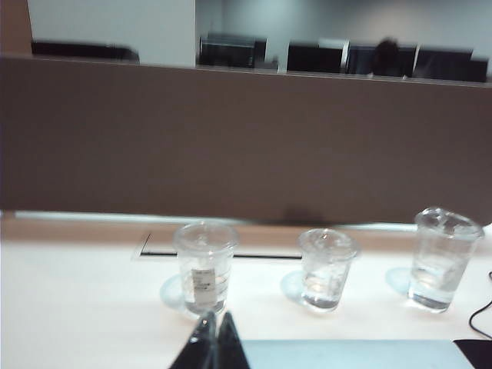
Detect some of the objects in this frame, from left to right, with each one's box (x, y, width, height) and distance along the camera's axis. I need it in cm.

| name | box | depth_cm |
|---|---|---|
| clear plastic cup | [173, 221, 65, 93] | 46.6 |
| black object | [198, 33, 68, 35] | 240.1 |
| black computer monitor | [199, 42, 55, 26] | 241.2 |
| light blue mat | [242, 340, 231, 29] | 43.9 |
| black object | [287, 44, 55, 29] | 250.6 |
| clear plastic cup | [298, 228, 62, 84] | 50.1 |
| black computer monitor | [397, 45, 20, 33] | 296.4 |
| clear plastic cup | [408, 207, 76, 105] | 50.2 |
| black object | [414, 48, 59, 33] | 273.4 |

